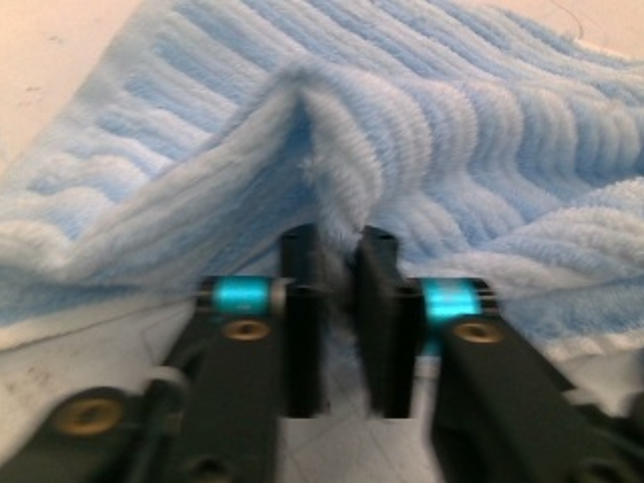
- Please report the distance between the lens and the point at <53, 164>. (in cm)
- 13.4cm.
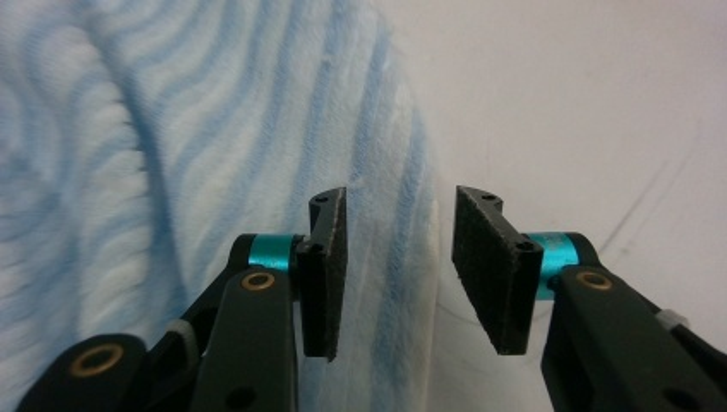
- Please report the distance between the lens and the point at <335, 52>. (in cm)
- 15.5cm.
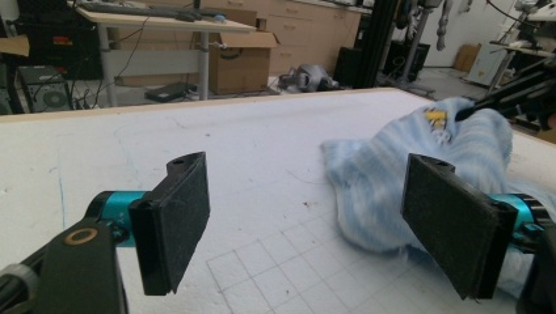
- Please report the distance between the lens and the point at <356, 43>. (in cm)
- 332.8cm.
